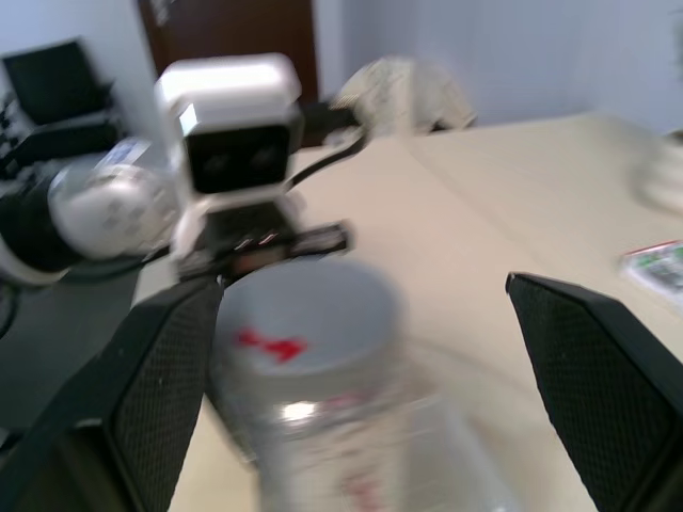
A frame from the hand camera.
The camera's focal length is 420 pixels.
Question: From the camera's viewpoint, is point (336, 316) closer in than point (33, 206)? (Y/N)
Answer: Y.

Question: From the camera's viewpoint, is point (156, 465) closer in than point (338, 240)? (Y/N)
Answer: Y.

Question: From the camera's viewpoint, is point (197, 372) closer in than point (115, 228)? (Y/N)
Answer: Y.

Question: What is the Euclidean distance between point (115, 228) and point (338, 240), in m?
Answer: Approximately 0.147 m.

